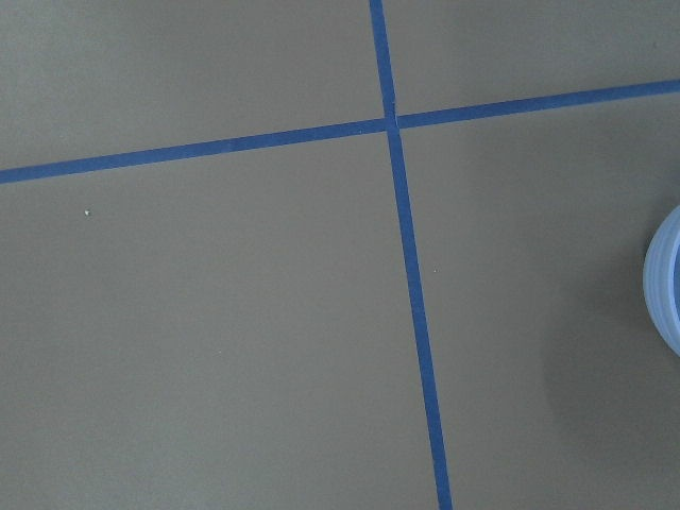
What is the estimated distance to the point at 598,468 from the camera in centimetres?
37.0

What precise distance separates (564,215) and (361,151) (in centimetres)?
15.9

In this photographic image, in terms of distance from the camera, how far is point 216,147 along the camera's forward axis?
1.210 ft

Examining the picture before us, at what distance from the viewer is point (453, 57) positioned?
369mm

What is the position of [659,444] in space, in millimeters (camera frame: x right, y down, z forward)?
(241, 142, 370)

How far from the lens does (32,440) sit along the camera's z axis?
37.0cm

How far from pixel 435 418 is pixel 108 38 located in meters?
0.375

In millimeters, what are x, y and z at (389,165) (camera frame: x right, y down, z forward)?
(37, -69, 369)

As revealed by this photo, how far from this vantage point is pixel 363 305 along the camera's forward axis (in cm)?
37.0

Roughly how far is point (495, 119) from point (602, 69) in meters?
0.089

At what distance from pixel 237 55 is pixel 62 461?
1.090 ft

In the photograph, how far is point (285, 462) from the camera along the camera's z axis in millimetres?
370

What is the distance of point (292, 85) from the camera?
369 mm

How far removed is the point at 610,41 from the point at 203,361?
38.9 cm

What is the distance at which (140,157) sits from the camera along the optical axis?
0.369 meters

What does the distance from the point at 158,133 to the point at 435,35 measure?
0.219 metres

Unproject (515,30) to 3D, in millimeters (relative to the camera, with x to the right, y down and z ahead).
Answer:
(132, -170, 369)

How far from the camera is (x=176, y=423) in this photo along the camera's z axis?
370mm
